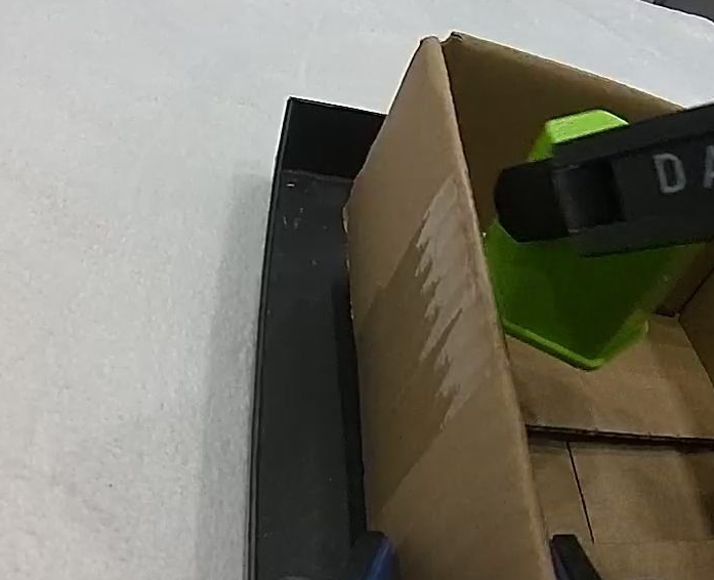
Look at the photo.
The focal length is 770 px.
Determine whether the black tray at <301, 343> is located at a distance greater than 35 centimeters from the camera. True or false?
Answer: False.
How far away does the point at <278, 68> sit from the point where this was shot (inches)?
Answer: Approximately 16.4 inches.
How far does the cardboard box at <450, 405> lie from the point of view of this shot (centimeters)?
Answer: Approximately 15.3 centimeters.
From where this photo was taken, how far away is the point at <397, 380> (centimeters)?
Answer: Approximately 18.6 centimeters.
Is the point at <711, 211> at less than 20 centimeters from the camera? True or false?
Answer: True.
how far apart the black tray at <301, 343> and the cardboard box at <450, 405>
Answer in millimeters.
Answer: Approximately 117 millimeters.
